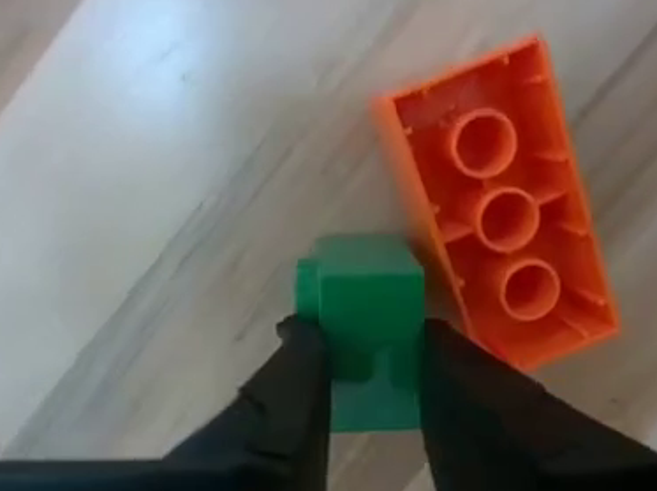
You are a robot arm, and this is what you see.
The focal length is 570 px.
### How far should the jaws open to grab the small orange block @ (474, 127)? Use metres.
It's about 0.033 m across.

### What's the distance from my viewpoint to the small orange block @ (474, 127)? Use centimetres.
Depth: 11.3 cm.

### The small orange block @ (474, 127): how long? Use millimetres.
It's about 63 mm long.

